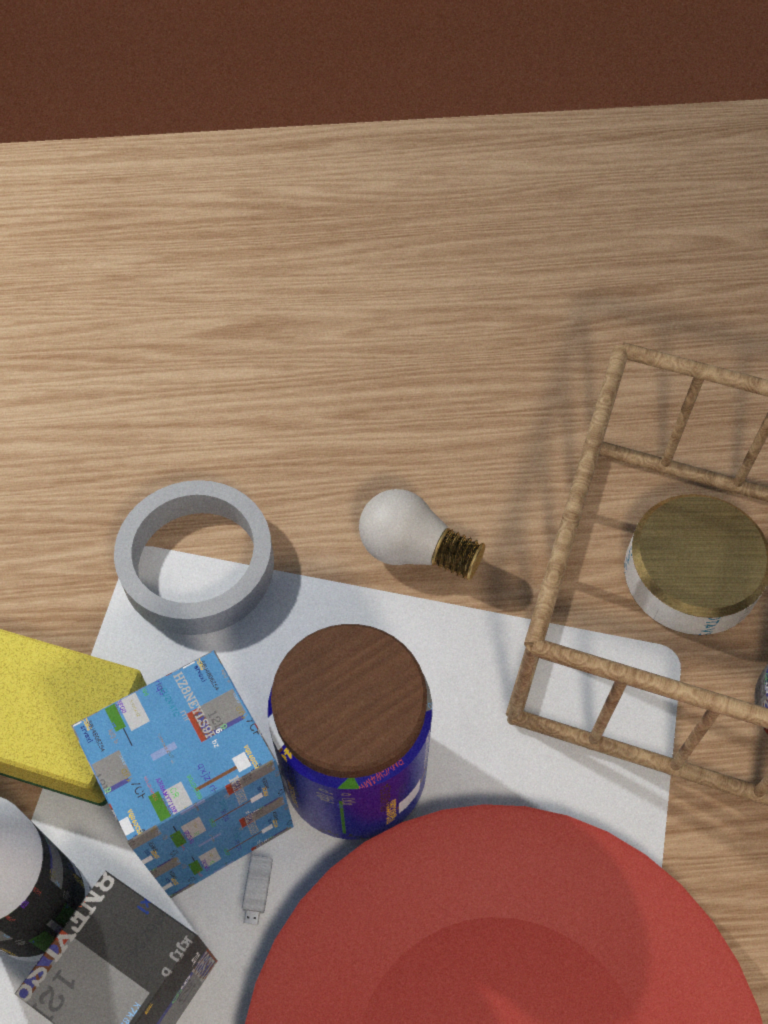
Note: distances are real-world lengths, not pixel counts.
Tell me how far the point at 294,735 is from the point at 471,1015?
0.187 m

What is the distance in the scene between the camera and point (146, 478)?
0.783 meters

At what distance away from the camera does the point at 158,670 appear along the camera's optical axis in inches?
28.17

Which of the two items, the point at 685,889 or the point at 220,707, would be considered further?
the point at 685,889

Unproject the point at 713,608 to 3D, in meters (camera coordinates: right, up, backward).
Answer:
(0.196, -0.057, -0.697)

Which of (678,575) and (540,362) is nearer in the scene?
(678,575)

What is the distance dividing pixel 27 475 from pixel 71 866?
10.92 inches

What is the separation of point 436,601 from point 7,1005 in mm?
331

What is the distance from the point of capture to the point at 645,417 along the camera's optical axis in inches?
31.75

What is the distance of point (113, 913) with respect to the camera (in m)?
0.569

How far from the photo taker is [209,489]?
75.1 cm

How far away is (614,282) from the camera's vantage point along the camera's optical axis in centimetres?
86.5

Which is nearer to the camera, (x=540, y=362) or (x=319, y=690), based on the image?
(x=319, y=690)

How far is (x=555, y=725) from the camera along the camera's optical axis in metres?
0.686

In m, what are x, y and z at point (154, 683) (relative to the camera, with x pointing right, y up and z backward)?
(-0.113, -0.084, -0.578)

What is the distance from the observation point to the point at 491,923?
0.639 metres

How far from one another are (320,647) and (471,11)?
194.0 centimetres
